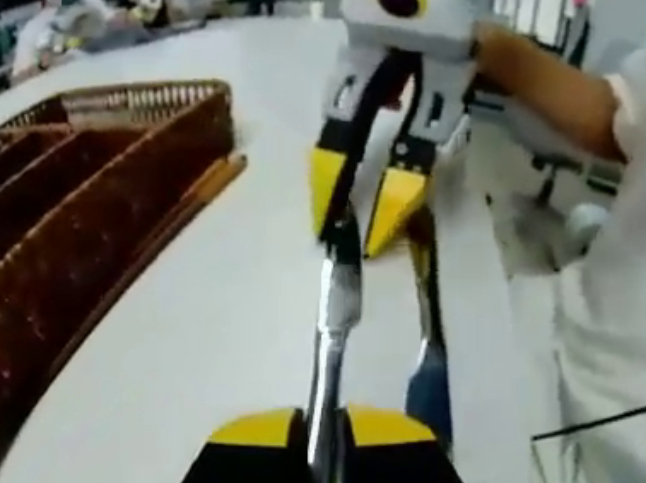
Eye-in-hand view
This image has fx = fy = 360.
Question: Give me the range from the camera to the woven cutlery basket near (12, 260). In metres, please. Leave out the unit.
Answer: 0.105

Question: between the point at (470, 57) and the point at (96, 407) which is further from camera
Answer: point at (470, 57)

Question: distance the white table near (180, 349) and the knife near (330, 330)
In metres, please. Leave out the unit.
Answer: 0.065

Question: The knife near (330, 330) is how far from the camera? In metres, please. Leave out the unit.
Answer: 0.152

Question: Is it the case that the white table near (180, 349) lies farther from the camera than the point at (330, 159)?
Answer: no

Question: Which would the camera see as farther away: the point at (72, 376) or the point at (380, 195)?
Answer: point at (380, 195)

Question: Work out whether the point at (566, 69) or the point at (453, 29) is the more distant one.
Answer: point at (566, 69)

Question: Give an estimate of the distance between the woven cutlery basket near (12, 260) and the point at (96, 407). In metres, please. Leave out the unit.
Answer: 0.069

